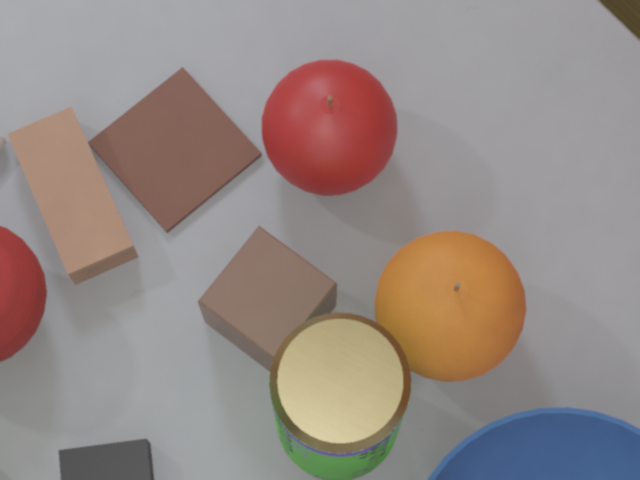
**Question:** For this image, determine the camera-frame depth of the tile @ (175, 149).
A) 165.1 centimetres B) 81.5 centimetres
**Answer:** B

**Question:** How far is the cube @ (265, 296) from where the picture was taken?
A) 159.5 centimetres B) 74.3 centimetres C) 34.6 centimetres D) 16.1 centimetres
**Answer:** B

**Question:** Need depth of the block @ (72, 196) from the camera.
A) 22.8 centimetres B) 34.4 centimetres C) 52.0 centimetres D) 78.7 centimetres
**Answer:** D

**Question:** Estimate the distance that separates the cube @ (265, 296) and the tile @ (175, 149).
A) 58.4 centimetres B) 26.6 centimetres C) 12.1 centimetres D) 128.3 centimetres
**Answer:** C

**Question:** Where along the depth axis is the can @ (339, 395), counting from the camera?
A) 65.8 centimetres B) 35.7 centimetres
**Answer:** A

